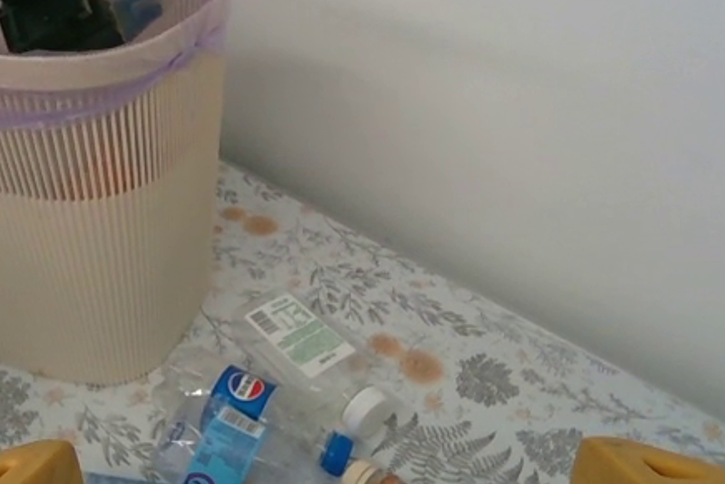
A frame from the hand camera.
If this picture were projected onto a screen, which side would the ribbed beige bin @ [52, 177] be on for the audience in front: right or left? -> left
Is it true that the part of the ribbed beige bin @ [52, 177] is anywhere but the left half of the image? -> no
